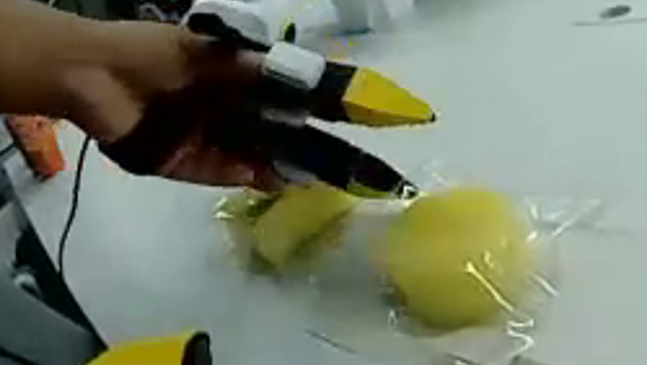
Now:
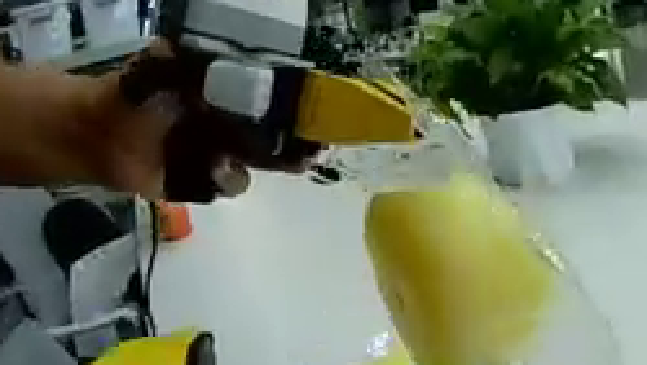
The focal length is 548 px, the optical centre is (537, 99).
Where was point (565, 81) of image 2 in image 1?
out of view
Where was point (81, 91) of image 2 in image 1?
moved
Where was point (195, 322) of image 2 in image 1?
[89, 226]
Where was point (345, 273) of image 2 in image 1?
hidden
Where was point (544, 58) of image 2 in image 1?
out of view
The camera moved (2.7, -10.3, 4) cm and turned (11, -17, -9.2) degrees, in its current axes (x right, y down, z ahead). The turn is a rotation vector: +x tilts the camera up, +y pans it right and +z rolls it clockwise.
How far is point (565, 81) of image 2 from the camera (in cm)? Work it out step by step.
Match in image 1: out of view, so can't triangulate
Depth by eye: about 82.0 cm
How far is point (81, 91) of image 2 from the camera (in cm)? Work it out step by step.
Match in image 1: it moved, so can't triangulate
Depth by eye: about 22.7 cm
